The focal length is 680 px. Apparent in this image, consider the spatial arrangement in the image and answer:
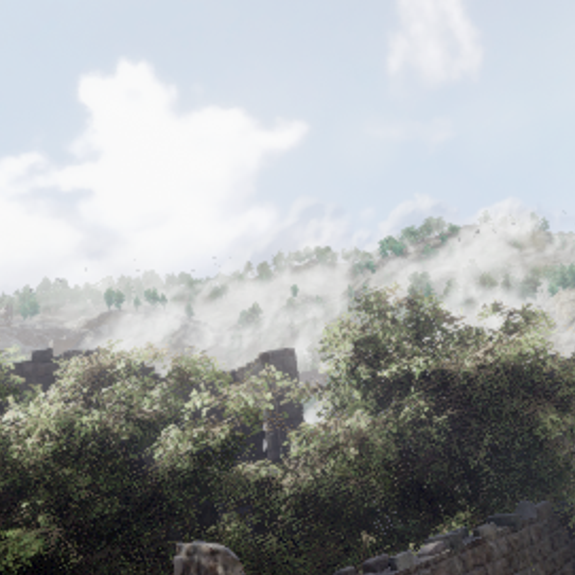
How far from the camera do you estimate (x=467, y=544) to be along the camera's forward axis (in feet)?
54.2

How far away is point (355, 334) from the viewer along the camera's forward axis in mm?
19926

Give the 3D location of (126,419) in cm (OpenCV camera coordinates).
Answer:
(-339, 275, 1751)

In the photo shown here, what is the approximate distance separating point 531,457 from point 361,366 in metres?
5.52

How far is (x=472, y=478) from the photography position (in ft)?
75.2

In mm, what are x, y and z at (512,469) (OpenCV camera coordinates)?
(6787, 5250, 20647)

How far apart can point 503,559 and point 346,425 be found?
16.9 feet

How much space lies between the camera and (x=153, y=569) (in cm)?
2017

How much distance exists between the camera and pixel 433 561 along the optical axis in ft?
51.4

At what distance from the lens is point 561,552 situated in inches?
738

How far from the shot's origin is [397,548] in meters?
20.8

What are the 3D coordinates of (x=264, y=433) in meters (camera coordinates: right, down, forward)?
(-0.64, 6.83, 36.78)

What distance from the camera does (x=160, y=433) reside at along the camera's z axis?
17.3m

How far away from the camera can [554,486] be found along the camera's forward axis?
20607mm

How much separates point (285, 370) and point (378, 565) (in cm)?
1969
